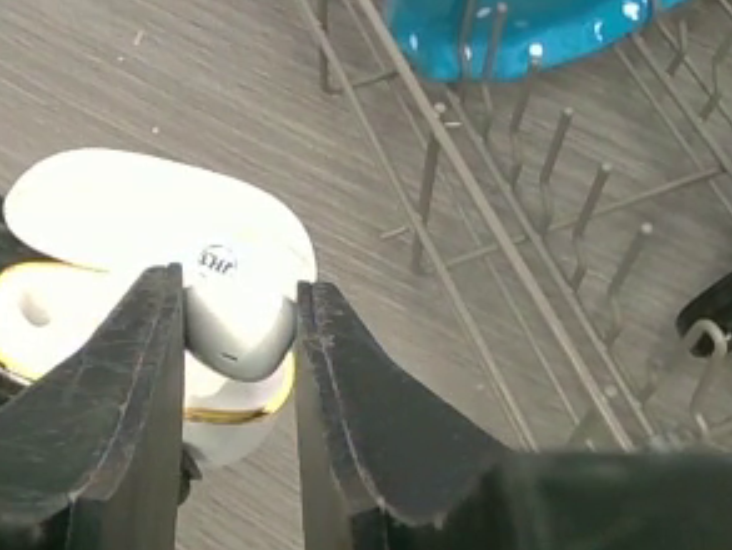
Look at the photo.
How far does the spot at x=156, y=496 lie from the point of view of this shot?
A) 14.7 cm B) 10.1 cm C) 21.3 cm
B
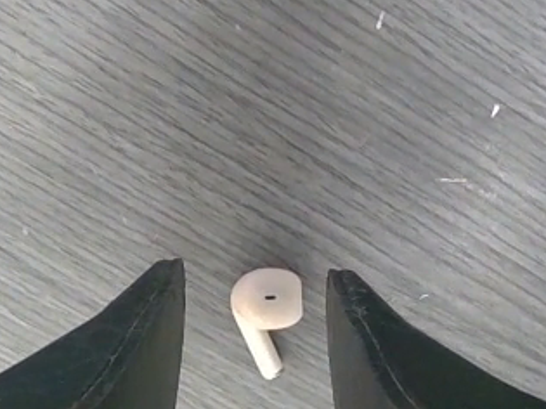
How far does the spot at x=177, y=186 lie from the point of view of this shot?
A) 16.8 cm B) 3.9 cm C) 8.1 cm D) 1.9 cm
A
